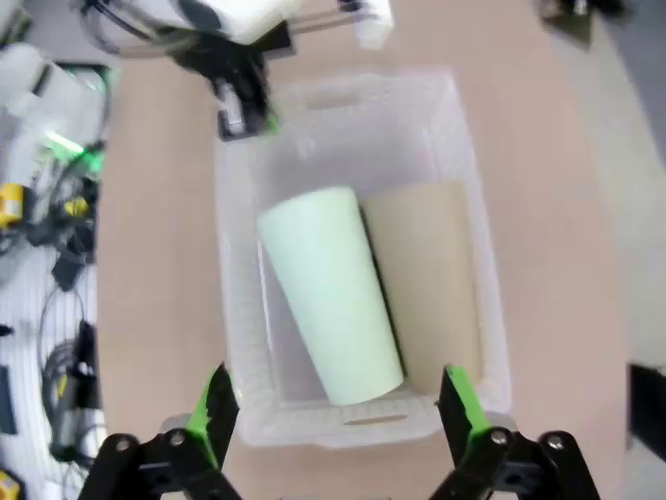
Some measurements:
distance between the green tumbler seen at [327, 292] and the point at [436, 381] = 10.7 cm
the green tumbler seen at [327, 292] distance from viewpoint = 26.1 cm
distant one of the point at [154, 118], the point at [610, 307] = the point at [154, 118]
